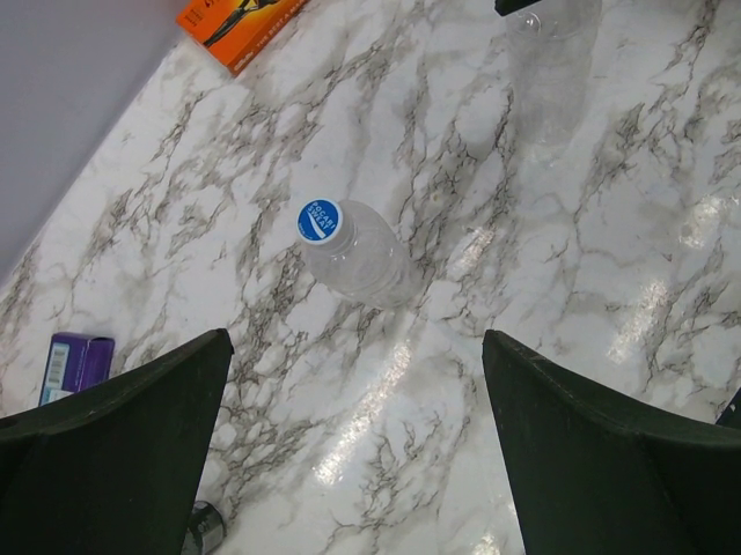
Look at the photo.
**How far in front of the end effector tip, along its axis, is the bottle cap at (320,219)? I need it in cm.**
The bottle cap at (320,219) is 11.2 cm ahead.

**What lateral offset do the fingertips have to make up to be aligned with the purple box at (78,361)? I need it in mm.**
305 mm left, roughly.

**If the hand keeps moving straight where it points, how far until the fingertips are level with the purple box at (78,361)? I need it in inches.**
Looks like 6.3 in.

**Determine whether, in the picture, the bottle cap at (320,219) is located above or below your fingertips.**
The bottle cap at (320,219) appears above the fingertips in the picture.

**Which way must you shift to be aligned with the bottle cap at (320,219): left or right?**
The bottle cap at (320,219)? left.

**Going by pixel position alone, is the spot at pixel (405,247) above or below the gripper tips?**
In the image, the spot at pixel (405,247) is above the gripper tips.

